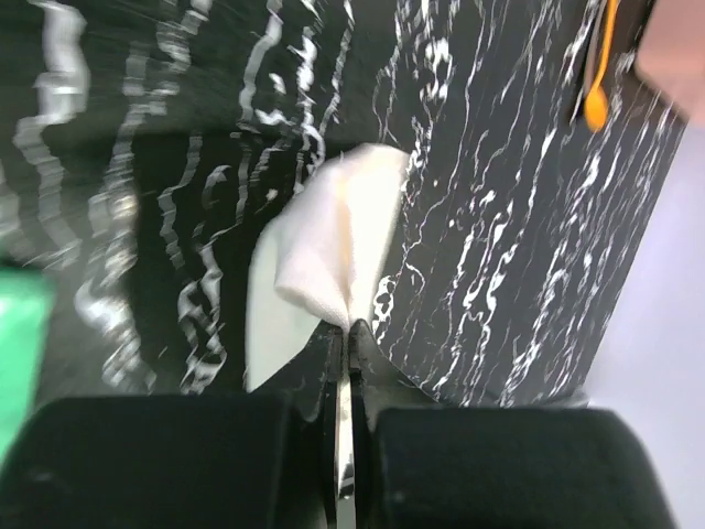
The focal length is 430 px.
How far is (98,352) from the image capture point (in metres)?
0.249

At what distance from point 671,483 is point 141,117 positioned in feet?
3.108

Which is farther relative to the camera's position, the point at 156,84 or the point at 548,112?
the point at 548,112

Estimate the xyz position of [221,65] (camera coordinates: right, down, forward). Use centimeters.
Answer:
(-7.4, -11.3, 23.7)

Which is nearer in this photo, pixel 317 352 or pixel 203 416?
pixel 203 416

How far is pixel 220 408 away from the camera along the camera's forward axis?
0.034 metres

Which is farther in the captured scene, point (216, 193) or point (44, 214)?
point (216, 193)

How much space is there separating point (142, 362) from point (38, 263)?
0.084 metres

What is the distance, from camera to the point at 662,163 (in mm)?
665

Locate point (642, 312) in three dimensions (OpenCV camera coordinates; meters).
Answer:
(0.511, 0.078, 0.752)

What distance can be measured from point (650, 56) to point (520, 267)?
11.10 inches

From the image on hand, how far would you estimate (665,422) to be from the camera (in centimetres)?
73.7

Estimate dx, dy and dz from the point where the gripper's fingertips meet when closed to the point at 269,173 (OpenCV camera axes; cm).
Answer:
(-5.3, -8.0, 12.7)

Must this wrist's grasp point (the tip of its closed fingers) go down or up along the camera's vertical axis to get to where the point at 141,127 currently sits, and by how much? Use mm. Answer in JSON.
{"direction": "up", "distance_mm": 94}

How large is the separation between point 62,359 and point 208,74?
0.179 metres

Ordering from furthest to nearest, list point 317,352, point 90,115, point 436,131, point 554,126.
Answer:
point 554,126, point 436,131, point 90,115, point 317,352

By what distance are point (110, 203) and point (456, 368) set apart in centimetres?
39.6

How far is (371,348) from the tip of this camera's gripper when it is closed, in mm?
41

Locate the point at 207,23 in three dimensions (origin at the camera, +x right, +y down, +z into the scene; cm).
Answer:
(-7.8, -13.0, 22.6)

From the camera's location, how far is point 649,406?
0.755 metres

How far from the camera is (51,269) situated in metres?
0.220

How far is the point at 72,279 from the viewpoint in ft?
0.748

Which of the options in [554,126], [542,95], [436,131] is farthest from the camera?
[554,126]

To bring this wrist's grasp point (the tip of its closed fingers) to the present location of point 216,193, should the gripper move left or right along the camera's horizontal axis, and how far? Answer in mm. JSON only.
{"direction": "left", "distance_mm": 82}

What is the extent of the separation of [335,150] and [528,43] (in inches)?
8.84

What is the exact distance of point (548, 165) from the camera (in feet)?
1.539

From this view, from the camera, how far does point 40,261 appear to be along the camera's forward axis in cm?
21.6
